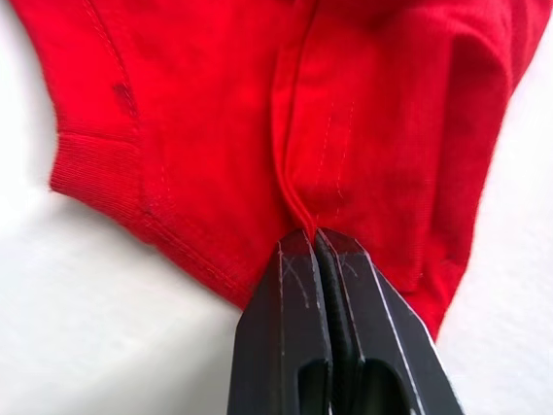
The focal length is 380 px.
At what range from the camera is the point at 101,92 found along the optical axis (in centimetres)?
9.0

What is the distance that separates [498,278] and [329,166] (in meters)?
0.066

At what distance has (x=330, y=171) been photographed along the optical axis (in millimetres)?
100

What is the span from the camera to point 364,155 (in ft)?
0.330

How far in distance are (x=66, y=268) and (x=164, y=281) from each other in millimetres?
23

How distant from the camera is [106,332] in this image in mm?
88

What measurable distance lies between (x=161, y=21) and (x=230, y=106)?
0.095ft

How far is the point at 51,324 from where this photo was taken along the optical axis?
86 millimetres

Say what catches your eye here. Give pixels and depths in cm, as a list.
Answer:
- red cloth [366, 123]: 10.2 cm

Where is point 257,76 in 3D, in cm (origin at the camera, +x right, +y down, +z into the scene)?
(-0.5, -3.6, 10.6)

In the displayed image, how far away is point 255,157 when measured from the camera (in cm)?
10.1

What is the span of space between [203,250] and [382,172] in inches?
1.94

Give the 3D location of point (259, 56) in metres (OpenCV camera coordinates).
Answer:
(-0.005, -0.042, 0.107)

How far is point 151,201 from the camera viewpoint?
0.085 m

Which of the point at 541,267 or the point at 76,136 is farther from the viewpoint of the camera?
the point at 541,267

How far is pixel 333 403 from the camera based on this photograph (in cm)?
6.3
